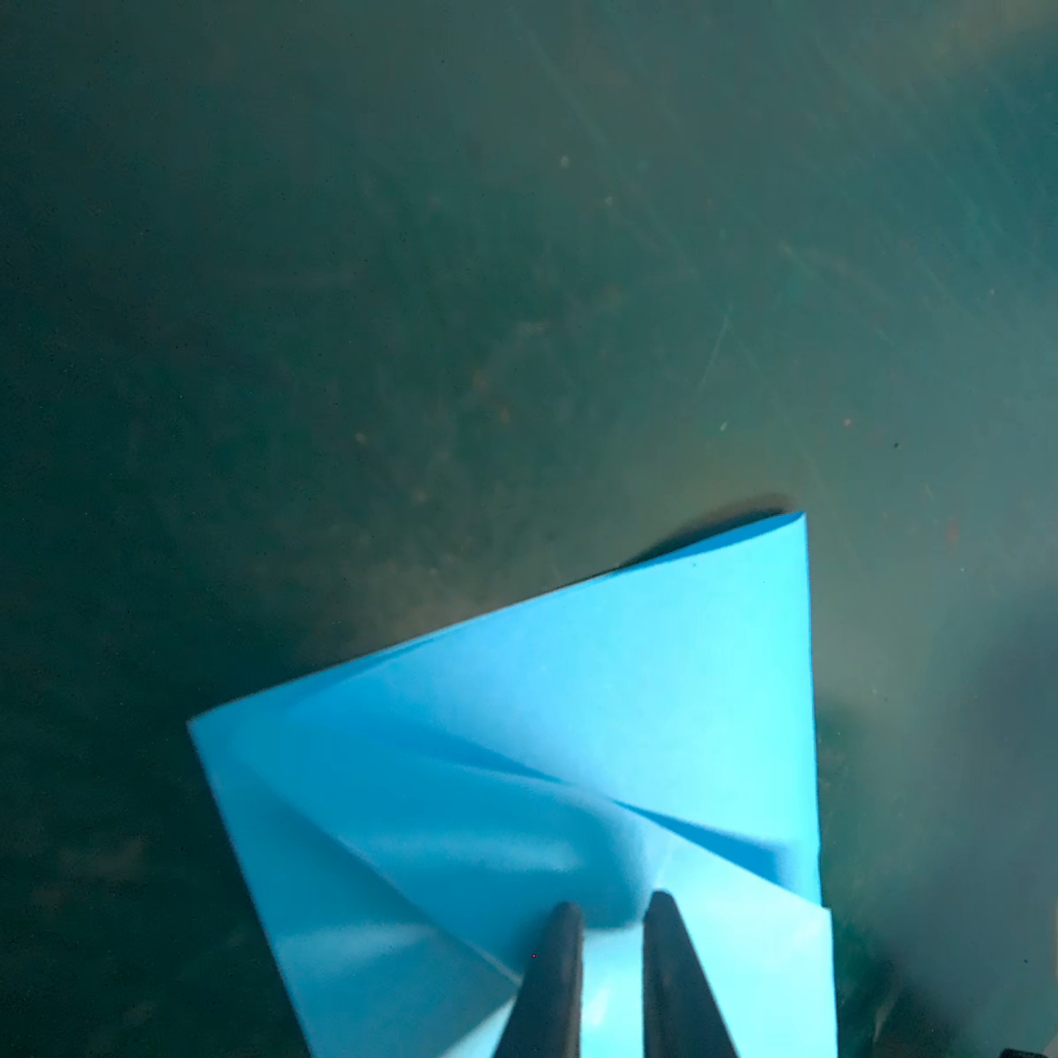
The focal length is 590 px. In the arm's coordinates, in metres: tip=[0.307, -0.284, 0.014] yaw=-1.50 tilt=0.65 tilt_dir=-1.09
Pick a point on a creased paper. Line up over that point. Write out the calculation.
Creased paper: pixel (554, 733)
Where the gripper would land: (595, 889)
Error right in the image: about -0.007 m
Error up in the image: about 0.028 m
Image right, in the arm's axes = (cos(yaw), sin(yaw)) = (cos(-1.50), sin(-1.50)) = (0.071, -0.997)
Image up, in the arm's axes = (-sin(yaw), cos(yaw)) = (0.997, 0.071)
Move = error right * image right + error up * image up = -0.007 * (0.071, -0.997) + 0.028 * (0.997, 0.071) = (0.027, 0.009) m
Target = tip + move = (0.307, -0.284) + (0.027, 0.009) = (0.334, -0.275) m
Length of the move = sqrt(0.027^2 + 0.009^2) = 0.028 m
Lined up before moving (within 0.02 m)? 0.028 >= 0.02, so no
